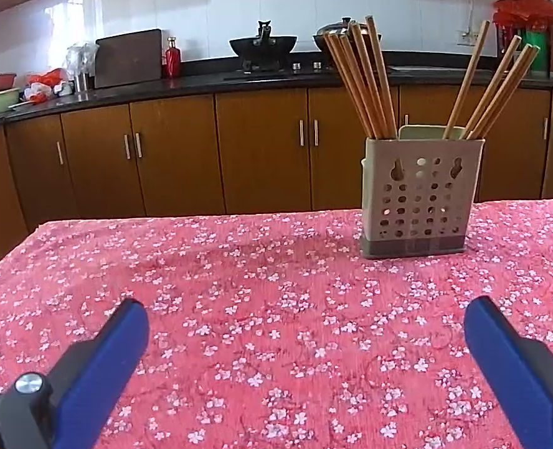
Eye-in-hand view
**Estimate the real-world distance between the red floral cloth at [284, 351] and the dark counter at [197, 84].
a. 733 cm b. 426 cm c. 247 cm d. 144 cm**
d

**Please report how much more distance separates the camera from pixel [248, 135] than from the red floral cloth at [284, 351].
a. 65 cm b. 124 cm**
b

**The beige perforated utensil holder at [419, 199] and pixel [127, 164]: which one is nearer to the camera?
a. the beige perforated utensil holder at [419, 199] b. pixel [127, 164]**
a

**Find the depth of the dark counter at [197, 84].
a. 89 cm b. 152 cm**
b

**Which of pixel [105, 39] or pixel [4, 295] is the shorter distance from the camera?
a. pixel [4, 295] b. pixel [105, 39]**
a

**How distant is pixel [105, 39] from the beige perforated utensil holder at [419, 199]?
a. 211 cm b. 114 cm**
a

